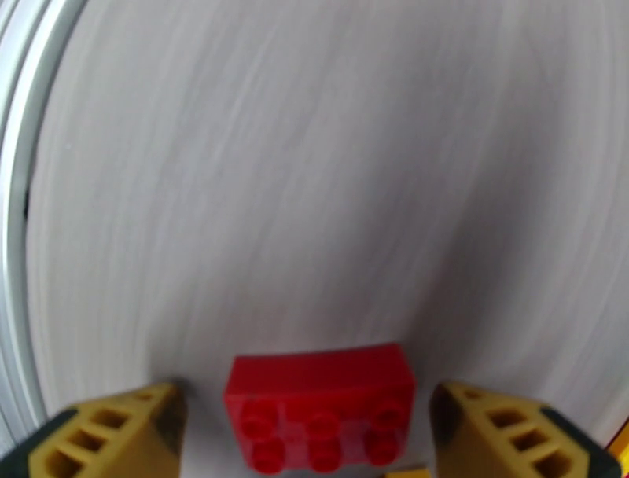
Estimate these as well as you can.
Input: Quick one: depth of the red lego at column 318, row 425? Roughly is fine.
Output: approximately 3 inches
